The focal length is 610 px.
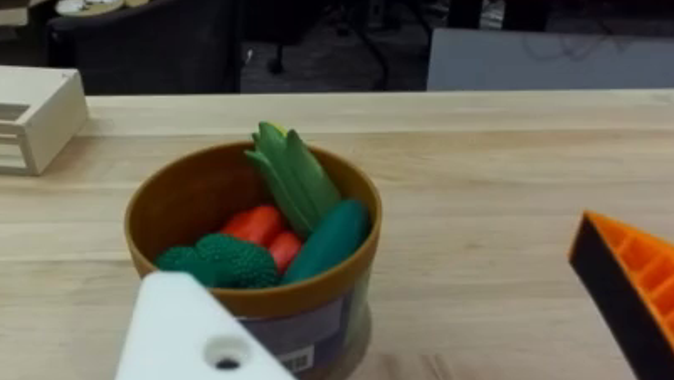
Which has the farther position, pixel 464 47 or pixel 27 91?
pixel 464 47

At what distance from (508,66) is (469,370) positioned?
52.24 inches

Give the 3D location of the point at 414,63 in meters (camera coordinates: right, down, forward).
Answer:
(0.346, -0.574, 2.820)

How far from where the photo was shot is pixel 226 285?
0.30 metres

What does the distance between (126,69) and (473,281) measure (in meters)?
0.74

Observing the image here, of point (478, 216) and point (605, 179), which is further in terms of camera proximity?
point (605, 179)

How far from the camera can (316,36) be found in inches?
122.61

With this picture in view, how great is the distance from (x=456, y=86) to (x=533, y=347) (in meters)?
1.31

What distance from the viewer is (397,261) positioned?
1.448 ft

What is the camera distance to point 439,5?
323.2 centimetres

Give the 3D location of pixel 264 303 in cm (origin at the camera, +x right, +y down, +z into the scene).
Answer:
(-3.3, 5.2, 27.6)

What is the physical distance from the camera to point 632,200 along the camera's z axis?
511mm

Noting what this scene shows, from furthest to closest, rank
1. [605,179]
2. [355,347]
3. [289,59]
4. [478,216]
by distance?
1. [289,59]
2. [605,179]
3. [478,216]
4. [355,347]

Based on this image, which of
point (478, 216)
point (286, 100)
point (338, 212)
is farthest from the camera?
point (286, 100)

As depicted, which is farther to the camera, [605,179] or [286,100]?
[286,100]

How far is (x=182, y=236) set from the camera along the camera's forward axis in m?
0.38

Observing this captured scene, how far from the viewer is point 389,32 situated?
3.13 m

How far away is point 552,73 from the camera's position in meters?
1.57

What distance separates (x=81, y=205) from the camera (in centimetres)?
48.5

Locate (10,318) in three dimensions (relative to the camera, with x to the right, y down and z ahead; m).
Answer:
(-0.212, 0.084, 0.383)

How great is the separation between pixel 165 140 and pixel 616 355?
41.2 centimetres

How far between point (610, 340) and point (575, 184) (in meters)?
0.18

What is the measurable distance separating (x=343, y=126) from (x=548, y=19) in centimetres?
115.9
